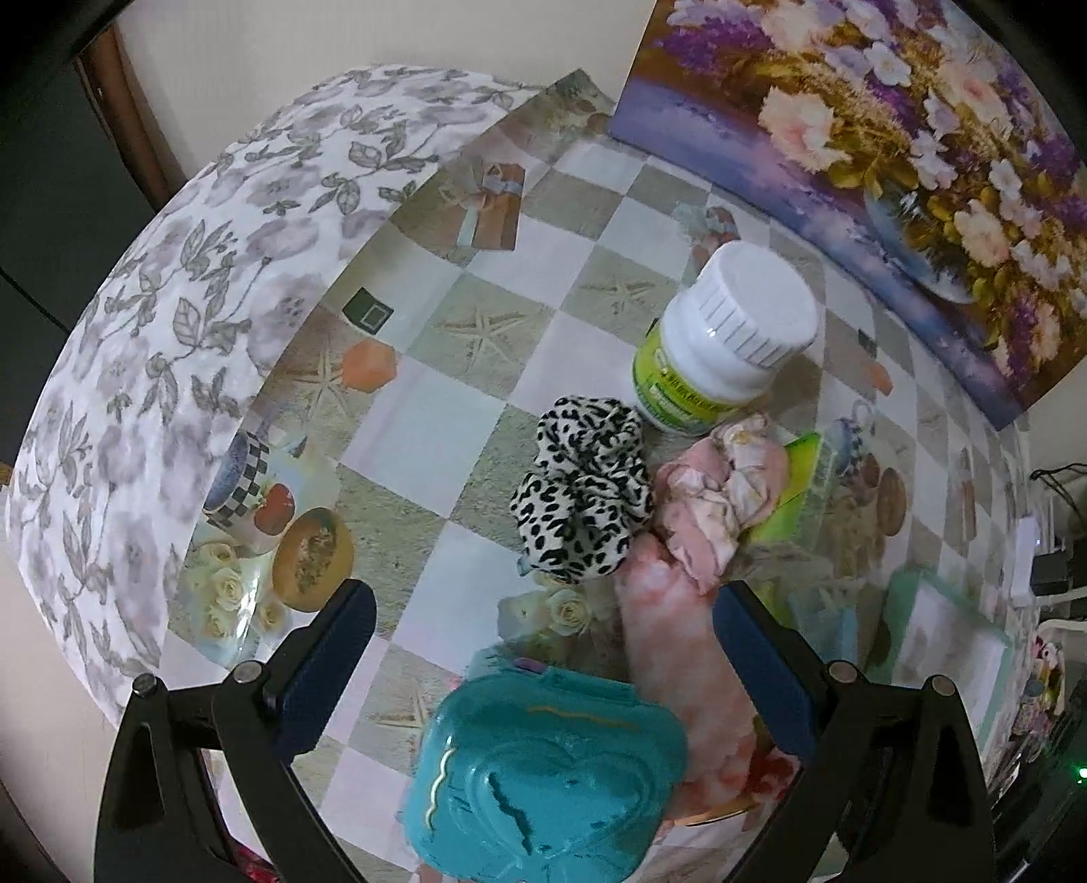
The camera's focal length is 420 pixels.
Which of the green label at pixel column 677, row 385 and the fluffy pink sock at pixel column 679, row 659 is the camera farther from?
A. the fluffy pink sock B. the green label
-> B. the green label
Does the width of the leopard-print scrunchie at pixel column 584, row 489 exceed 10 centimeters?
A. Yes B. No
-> B. No
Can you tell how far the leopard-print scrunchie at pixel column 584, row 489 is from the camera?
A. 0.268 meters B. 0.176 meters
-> B. 0.176 meters
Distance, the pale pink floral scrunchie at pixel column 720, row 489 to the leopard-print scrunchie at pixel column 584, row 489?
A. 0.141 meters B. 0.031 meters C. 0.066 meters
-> C. 0.066 meters
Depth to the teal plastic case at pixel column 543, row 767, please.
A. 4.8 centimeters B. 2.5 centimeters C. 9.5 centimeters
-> C. 9.5 centimeters
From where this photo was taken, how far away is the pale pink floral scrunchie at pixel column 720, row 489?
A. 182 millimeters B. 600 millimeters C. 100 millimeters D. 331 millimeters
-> A. 182 millimeters
